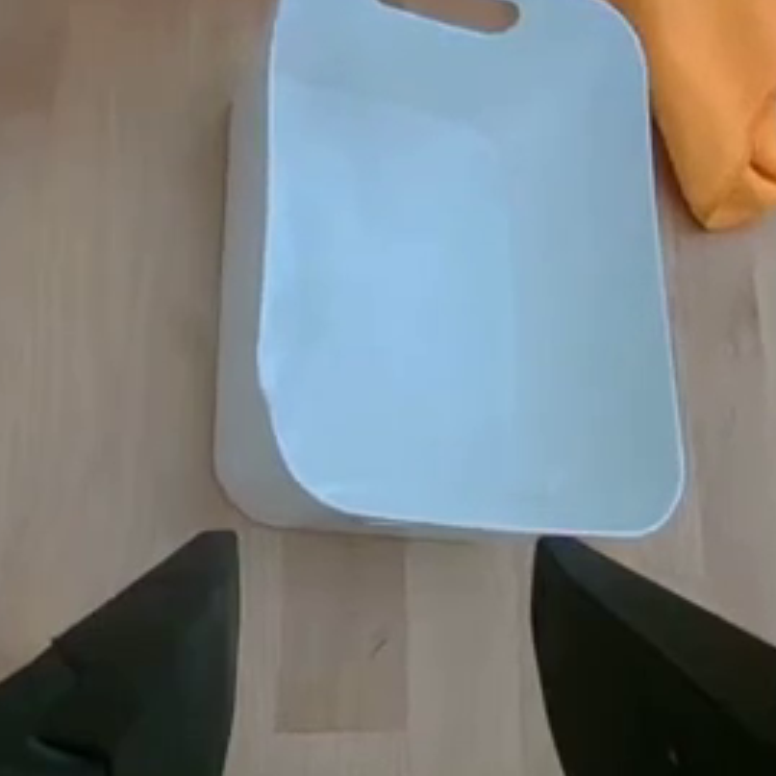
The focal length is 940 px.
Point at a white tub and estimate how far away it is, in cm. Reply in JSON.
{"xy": [460, 261], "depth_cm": 37.9}
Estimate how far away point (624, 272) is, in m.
0.329
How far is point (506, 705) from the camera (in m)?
0.342
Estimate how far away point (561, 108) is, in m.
0.367
